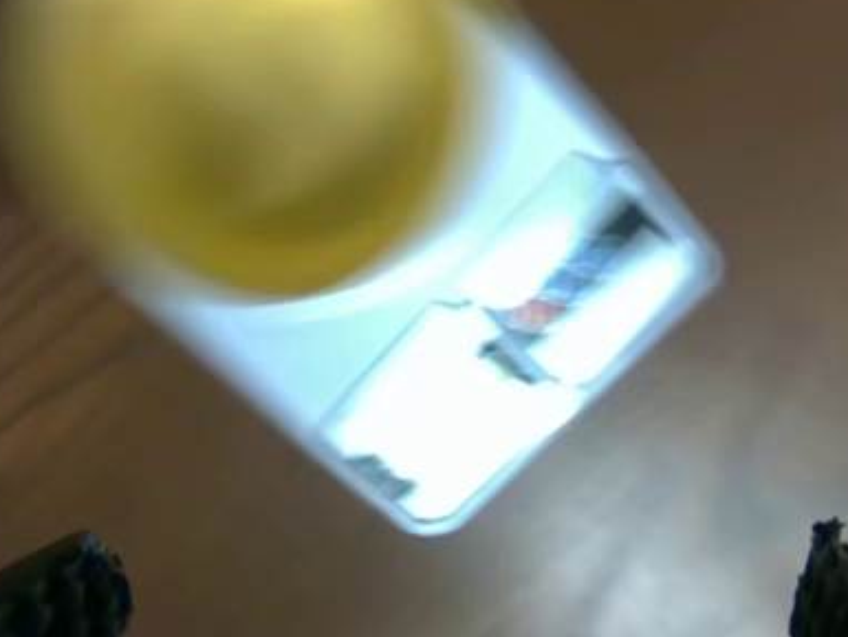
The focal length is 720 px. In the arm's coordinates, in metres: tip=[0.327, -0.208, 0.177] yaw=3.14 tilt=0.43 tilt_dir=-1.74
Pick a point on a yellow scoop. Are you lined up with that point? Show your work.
Yellow scoop: pixel (232, 78)
Going straight down, the gripper lands at: (427, 406)
Offset right in the picture: about -0.063 m
Offset up in the picture: about 0.107 m
Picture right, in the arm's axes = (cos(yaw), sin(yaw)) = (cos(3.14), sin(3.14)) = (-1.000, 0.002)
Picture up, in the arm's axes = (-sin(yaw), cos(yaw)) = (-0.002, -1.000)
Move = offset right * picture right + offset up * picture up = -0.063 * (-1.000, 0.002) + 0.107 * (-0.002, -1.000) = (0.063, -0.107) m
Target = tip + move = (0.327, -0.208) + (0.063, -0.107) = (0.390, -0.315) m
Distance to move = sqrt(0.063^2 + (-0.107)^2) = 0.124 m
Lined up (within 0.02 m)? 0.124 >= 0.02, so no
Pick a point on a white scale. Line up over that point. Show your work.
White scale: pixel (424, 371)
Going straight down, the gripper lands at: (427, 406)
Offset right in the picture: about -0.002 m
Offset up in the picture: about 0.013 m
Picture right, in the arm's axes = (cos(yaw), sin(yaw)) = (cos(3.14), sin(3.14)) = (-1.000, 0.002)
Picture up, in the arm's axes = (-sin(yaw), cos(yaw)) = (-0.002, -1.000)
Move = offset right * picture right + offset up * picture up = -0.002 * (-1.000, 0.002) + 0.013 * (-0.002, -1.000) = (0.002, -0.013) m
Target = tip + move = (0.327, -0.208) + (0.002, -0.013) = (0.329, -0.221) m
Distance to move = sqrt(0.002^2 + (-0.013)^2) = 0.013 m
Lined up before the move (within 0.02 m)? 0.013 < 0.02, so yes
